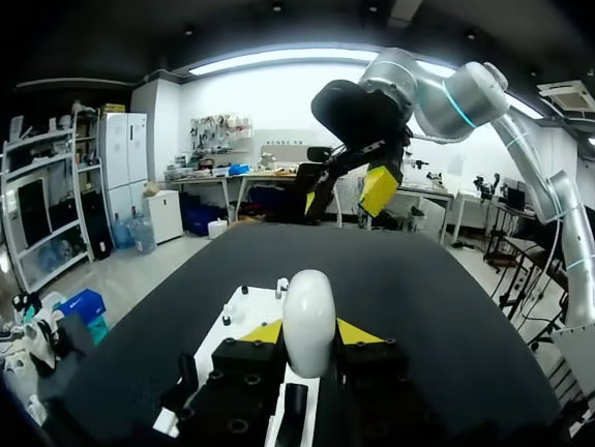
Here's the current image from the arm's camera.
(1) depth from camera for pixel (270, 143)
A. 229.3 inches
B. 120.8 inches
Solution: B
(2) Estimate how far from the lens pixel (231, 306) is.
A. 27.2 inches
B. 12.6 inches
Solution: B
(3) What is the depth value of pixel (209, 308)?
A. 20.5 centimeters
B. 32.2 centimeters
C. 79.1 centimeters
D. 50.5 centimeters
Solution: B
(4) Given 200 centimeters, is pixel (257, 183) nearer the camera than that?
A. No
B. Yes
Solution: A
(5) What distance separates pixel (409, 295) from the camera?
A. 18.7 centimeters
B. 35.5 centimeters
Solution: B
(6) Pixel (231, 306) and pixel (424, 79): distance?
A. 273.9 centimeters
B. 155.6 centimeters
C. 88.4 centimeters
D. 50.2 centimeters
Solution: D
